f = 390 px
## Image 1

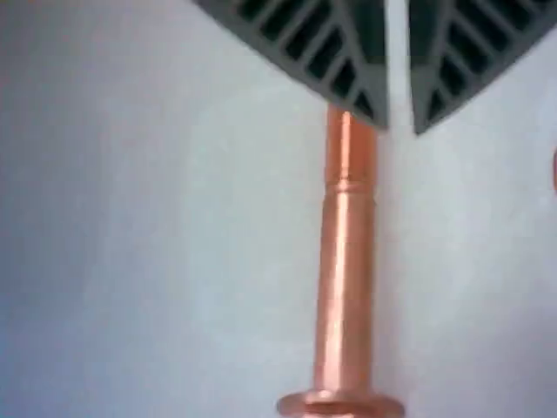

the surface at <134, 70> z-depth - 15.8 cm.
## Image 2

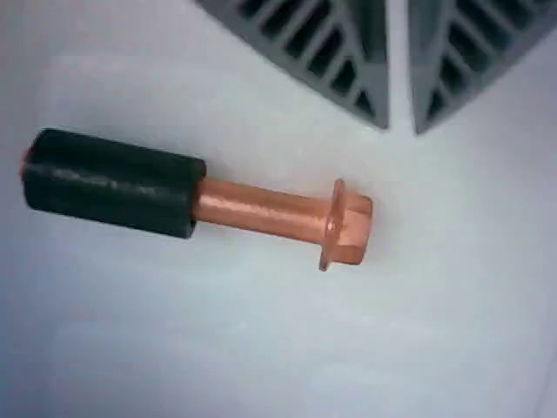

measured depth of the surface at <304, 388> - 15.2 cm.
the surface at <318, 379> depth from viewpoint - 15.2 cm.
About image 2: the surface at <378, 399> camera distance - 15.1 cm.
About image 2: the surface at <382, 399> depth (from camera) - 15.1 cm.
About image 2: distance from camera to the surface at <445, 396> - 15.1 cm.
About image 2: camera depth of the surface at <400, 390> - 15.2 cm.
